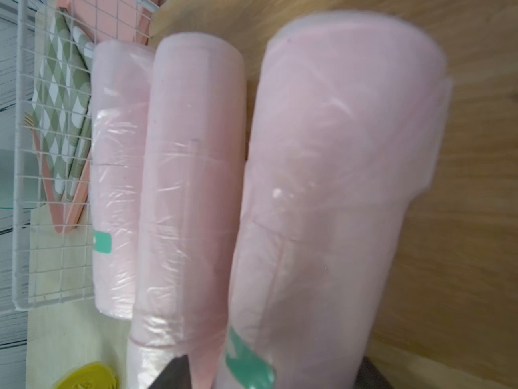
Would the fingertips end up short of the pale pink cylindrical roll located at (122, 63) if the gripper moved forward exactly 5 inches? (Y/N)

N

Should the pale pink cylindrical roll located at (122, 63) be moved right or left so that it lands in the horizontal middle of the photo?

right

